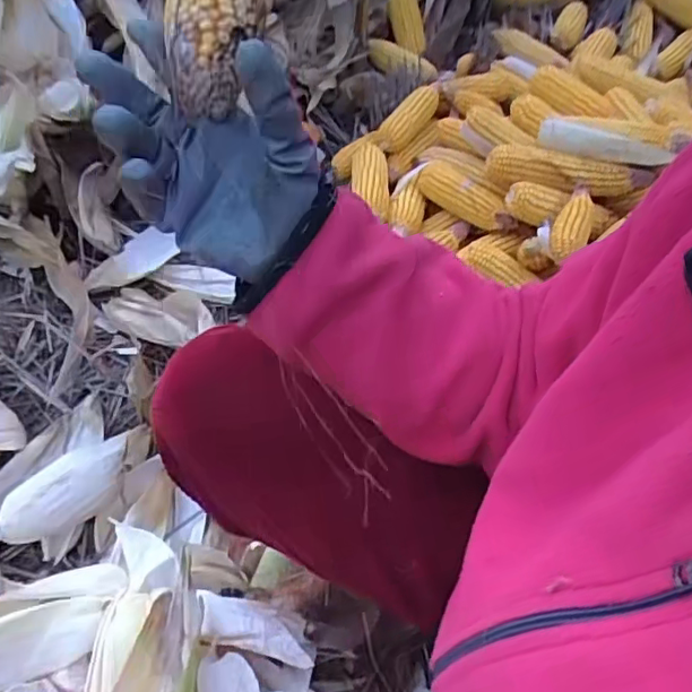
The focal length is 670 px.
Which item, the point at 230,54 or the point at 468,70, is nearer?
the point at 230,54

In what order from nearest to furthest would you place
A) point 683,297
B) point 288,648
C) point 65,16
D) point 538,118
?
point 683,297 < point 288,648 < point 538,118 < point 65,16

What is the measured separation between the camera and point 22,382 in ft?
2.92

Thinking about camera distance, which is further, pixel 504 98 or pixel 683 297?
pixel 504 98

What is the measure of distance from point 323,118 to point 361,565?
813mm

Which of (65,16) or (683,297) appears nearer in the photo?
(683,297)

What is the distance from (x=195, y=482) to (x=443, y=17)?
119.9 centimetres

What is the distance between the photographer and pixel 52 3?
1200 mm

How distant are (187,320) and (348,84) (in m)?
0.50

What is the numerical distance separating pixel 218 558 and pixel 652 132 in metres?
0.80

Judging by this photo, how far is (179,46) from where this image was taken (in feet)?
1.06

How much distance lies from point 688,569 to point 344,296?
214 millimetres

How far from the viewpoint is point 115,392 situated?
0.91m

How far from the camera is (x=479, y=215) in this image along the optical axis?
0.99 meters

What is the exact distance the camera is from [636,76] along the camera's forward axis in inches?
44.81

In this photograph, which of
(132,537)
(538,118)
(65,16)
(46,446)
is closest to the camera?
(132,537)

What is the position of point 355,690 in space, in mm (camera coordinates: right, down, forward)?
(9, 306, 593)

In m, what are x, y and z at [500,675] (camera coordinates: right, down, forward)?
(0.064, 0.137, 0.276)

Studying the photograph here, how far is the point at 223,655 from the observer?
0.60 m

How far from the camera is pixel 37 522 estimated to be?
773 millimetres

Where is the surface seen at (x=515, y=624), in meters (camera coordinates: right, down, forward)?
(0.072, 0.118, 0.282)

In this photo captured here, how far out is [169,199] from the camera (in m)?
0.37
